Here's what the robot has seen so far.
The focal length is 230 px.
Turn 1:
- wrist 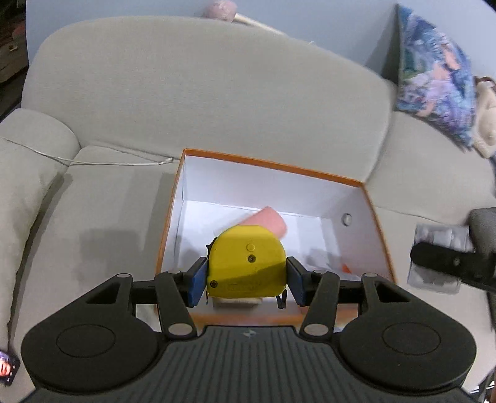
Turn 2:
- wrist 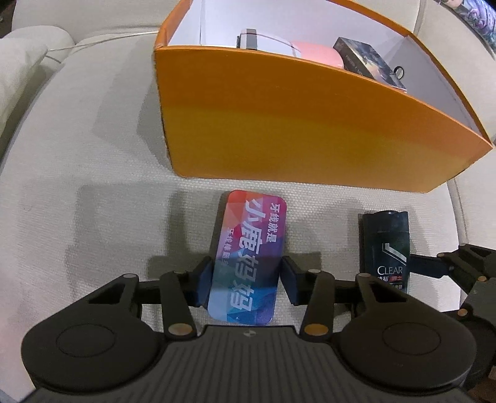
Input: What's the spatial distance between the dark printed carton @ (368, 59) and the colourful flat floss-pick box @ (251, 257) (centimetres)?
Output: 23.5 cm.
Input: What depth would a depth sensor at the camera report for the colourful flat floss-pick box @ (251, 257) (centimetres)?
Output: 13.9 cm.
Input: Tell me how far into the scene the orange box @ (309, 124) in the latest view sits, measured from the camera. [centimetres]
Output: 12.1 cm.
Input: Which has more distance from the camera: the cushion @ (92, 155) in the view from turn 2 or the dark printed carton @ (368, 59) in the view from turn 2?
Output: The dark printed carton.
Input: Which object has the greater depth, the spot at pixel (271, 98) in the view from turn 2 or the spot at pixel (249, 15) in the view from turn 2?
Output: The spot at pixel (249, 15) in the view from turn 2.
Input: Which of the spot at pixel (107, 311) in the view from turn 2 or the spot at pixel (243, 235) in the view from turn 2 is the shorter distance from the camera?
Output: The spot at pixel (107, 311) in the view from turn 2.
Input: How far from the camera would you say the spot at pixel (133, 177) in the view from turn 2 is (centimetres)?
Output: 15.8 cm.
